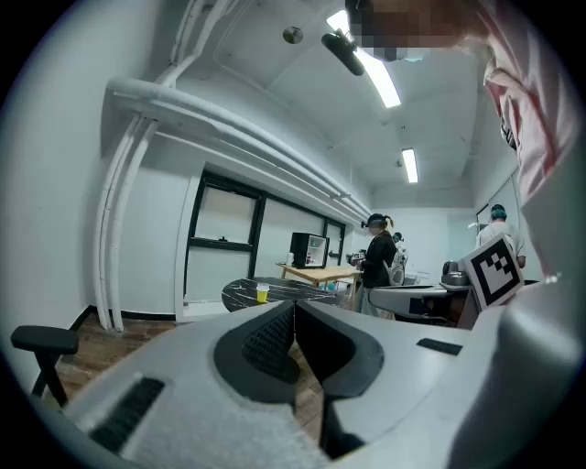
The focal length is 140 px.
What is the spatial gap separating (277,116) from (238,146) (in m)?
1.034

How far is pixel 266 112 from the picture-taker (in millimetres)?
1605

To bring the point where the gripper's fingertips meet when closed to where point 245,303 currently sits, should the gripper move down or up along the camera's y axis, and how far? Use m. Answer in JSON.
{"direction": "down", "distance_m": 0.337}

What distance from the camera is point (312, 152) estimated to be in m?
2.281

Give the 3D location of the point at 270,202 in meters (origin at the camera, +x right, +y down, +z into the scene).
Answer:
(-0.374, -0.492, 2.214)

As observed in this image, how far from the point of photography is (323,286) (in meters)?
3.061

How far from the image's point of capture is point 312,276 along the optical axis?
1495 millimetres

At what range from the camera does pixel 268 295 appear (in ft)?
2.781

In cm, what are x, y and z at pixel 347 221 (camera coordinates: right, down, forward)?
(140.5, -30.4, 344.6)

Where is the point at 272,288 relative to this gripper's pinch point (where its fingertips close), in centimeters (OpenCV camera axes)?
(-16.7, 36.6, 88.9)

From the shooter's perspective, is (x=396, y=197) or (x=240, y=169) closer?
(x=240, y=169)

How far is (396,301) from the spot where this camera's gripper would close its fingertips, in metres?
0.113

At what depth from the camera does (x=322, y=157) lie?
2492 mm

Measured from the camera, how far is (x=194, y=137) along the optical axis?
115.8 cm

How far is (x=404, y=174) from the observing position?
10.410 feet

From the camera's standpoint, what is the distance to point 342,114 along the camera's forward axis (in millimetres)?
1916

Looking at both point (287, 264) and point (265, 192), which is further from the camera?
point (265, 192)

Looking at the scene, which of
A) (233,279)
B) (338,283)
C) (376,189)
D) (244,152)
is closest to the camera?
(244,152)

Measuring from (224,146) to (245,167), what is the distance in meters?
0.362

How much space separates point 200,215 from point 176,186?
1.709 feet

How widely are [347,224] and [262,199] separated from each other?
2682 millimetres

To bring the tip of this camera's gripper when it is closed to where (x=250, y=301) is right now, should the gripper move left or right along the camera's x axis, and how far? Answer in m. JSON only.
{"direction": "left", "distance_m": 0.252}

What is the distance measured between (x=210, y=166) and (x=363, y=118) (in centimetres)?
260.2

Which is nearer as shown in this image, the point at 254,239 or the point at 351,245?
the point at 254,239

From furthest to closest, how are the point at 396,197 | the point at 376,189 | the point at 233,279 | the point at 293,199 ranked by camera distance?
the point at 376,189 → the point at 396,197 → the point at 293,199 → the point at 233,279

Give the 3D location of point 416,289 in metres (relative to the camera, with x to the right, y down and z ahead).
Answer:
(0.137, 0.064, 0.117)

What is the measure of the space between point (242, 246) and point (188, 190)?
1.020m
